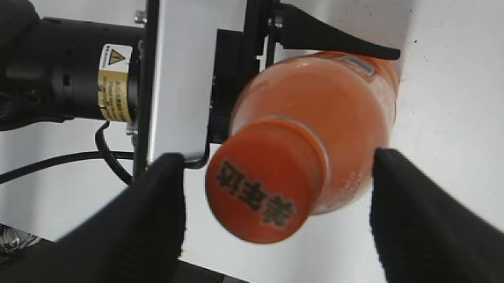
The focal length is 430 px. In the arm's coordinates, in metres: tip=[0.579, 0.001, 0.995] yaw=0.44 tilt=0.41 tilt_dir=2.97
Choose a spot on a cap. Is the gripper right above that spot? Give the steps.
Cap: at (262, 193)
Going straight down, the gripper lands at: (279, 183)
Gap right in the picture ≈ 0.000 m
Gap up in the picture ≈ 0.003 m
Picture right, in the arm's axes = (cos(yaw), sin(yaw)) = (cos(0.44), sin(0.44)) = (0.905, 0.426)
Picture up, in the arm's axes = (-sin(yaw), cos(yaw)) = (-0.426, 0.905)
Move = gap right × picture right + gap up × picture up = 0.000 × (0.905, 0.426) + 0.003 × (-0.426, 0.905) = (-0.001, 0.003) m
New position = tip + move = (0.579, 0.001) + (-0.001, 0.003) = (0.578, 0.004) m
Distance to move = √((-0.001)² + 0.003²) = 0.003 m
Lined up (within 0.02 m)? 0.003 < 0.02, so yes
